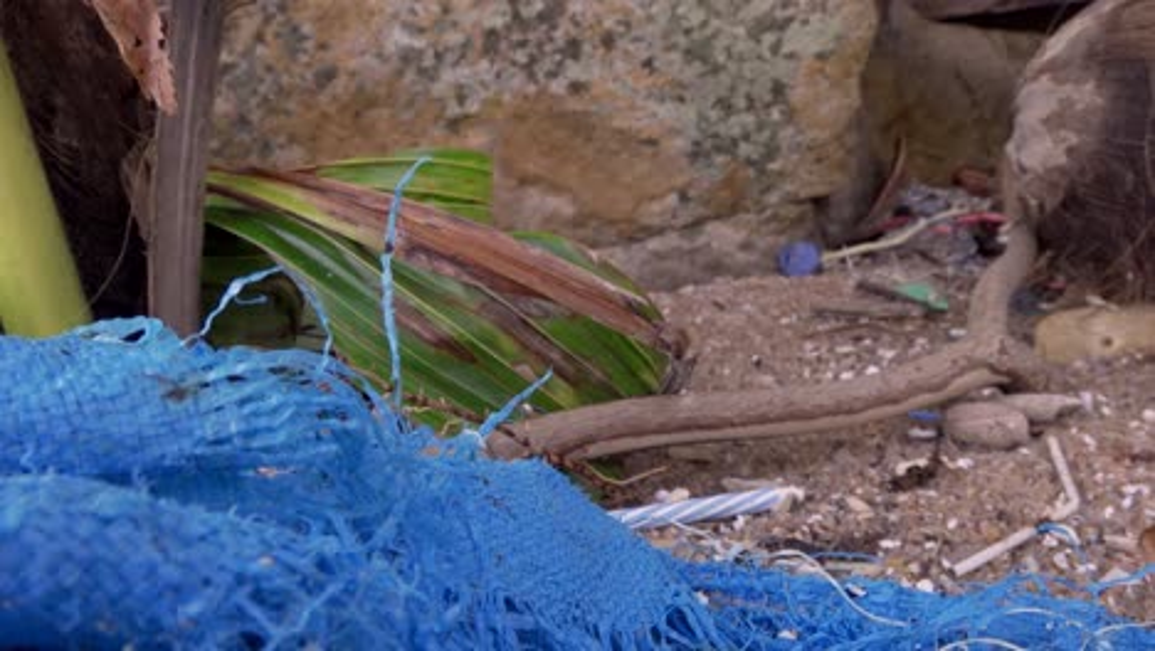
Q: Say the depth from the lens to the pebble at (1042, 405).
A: about 78.1 cm
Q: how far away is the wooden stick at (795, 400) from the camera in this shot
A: about 74.9 cm
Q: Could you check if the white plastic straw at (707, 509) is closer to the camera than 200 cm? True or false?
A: true
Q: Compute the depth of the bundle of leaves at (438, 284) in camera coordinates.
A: about 71.5 cm
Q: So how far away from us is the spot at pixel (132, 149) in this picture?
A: about 68.4 cm
